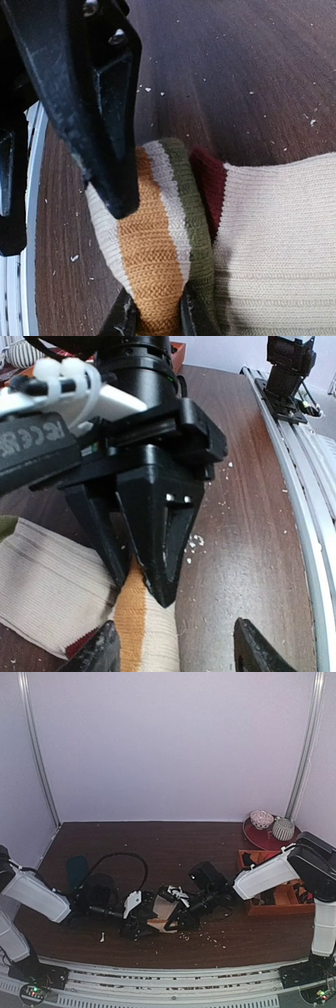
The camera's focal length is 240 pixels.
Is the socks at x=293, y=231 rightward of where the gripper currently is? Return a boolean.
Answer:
True
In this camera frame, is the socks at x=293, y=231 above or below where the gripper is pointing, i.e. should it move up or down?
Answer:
Up
